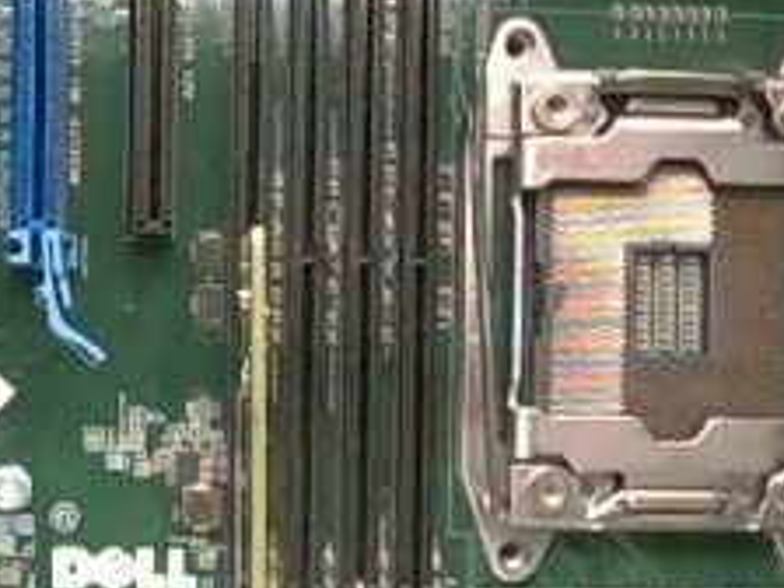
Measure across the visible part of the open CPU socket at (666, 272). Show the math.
Actual span ~ 8.4 cm
Edge pixels: (666, 71), (666, 530)
Apparent span = 530 - 71 = 459 px
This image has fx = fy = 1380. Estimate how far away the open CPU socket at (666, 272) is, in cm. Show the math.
Distance = focal length * actual span / apparent span = 1380 * 8.4 / 459 = 25.3 cm
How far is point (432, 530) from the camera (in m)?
0.253
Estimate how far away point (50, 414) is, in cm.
25.3
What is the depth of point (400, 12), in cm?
25.2
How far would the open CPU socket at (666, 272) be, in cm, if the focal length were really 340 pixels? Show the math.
Distance = focal length * actual span / apparent span = 340 * 8.4 / 459 = 6.2 cm
